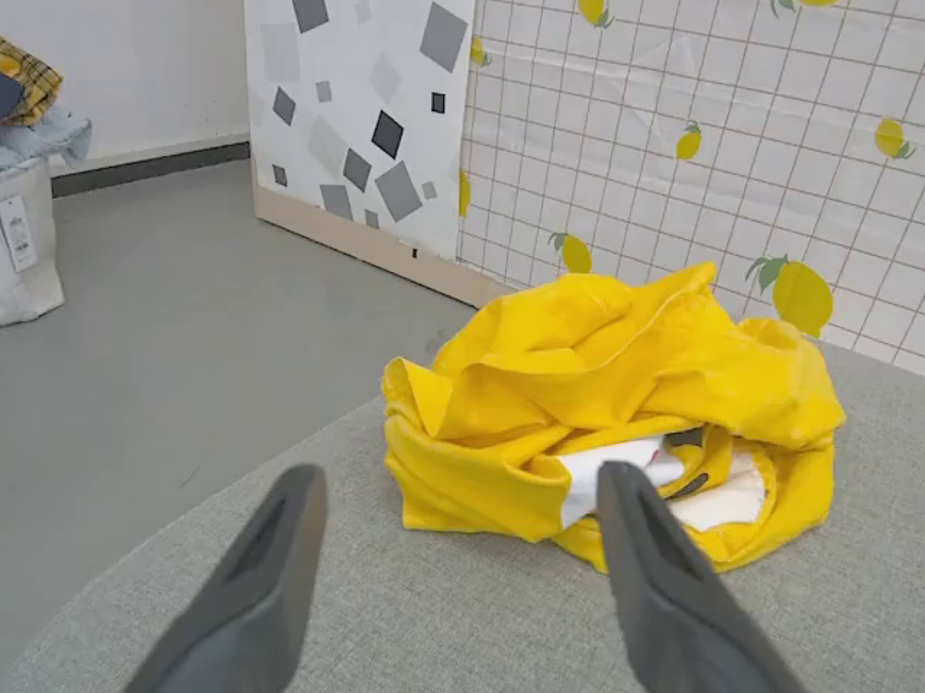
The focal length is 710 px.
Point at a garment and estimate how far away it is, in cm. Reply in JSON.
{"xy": [617, 410], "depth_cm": 29.1}
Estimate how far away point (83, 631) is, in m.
0.280
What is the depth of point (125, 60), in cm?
160.9
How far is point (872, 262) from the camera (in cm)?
87.4
